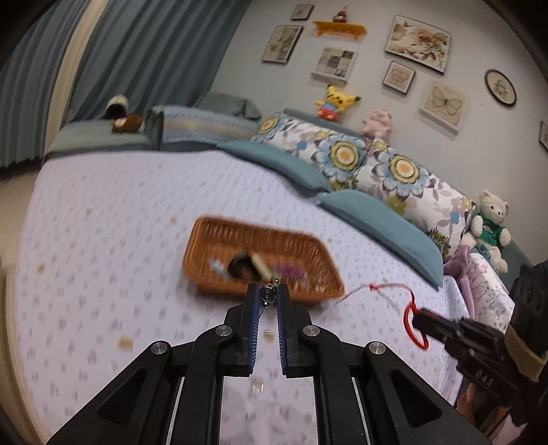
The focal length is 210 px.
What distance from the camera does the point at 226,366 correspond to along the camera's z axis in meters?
0.067

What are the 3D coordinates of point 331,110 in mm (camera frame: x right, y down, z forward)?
(403, -806, 1168)

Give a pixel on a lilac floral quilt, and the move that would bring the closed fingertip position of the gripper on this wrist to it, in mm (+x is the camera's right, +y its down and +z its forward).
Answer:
[103,240], offset (-330, -23, 195)

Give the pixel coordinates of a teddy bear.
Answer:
(490, 226)

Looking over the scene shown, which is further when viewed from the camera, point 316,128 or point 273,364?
point 316,128

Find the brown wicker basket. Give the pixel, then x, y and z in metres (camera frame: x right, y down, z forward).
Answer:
[219,240], at (-0.108, 0.013, 0.452)

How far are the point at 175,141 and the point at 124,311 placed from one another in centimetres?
98.2

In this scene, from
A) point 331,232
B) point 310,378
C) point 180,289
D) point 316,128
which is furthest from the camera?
point 316,128

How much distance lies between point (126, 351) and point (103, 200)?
415 mm

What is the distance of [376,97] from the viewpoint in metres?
1.044

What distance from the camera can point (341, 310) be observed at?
0.405 meters

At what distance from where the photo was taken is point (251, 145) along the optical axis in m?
1.073

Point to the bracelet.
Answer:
(407,327)

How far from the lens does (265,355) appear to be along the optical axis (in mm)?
276

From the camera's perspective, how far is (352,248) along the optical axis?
673 mm

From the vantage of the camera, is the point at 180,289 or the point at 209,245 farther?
the point at 209,245

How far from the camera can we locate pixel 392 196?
863 millimetres

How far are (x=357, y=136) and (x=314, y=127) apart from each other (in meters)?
0.259

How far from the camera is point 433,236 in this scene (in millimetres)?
758

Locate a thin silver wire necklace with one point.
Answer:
(266, 293)

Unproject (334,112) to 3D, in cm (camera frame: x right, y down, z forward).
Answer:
(42.4, -79.6, 117.1)

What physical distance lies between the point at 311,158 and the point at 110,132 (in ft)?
4.269
